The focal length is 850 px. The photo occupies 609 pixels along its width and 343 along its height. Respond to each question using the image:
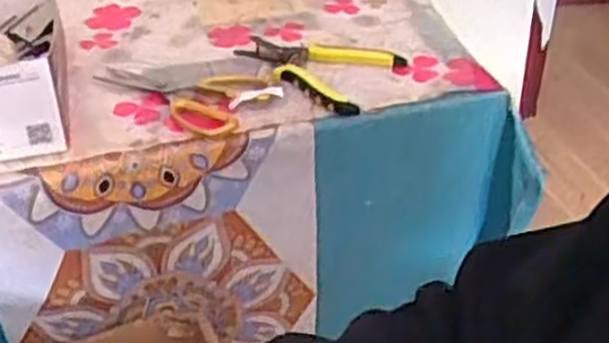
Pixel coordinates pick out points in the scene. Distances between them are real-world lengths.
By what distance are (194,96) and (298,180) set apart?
0.126 metres

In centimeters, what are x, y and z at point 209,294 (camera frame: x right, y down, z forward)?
(-9.6, 12.5, 85.8)

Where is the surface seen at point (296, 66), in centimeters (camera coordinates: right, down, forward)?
(-0.8, -10.3, 83.5)

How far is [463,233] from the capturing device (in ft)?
2.929

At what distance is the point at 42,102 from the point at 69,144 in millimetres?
49

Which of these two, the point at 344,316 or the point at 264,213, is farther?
the point at 344,316

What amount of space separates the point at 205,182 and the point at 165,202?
40 mm

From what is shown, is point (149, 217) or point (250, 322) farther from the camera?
point (250, 322)

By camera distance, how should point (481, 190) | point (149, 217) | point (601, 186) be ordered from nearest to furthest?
point (149, 217), point (481, 190), point (601, 186)

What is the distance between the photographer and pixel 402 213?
2.835ft

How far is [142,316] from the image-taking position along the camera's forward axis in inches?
33.26

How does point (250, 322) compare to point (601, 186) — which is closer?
point (250, 322)

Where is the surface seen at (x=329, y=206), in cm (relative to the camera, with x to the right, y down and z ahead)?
(2.5, 3.5, 84.3)

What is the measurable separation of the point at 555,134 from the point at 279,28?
82.6cm

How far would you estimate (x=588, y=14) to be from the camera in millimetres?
1918

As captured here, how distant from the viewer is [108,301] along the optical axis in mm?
821

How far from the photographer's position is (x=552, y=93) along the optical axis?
65.28 inches

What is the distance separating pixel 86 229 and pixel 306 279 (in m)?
0.240

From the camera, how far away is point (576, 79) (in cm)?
170.7

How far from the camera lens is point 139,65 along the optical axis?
85.9 cm

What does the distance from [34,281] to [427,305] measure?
496mm

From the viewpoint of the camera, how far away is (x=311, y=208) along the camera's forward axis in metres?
0.832

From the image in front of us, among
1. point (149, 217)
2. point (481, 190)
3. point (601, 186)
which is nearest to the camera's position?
point (149, 217)
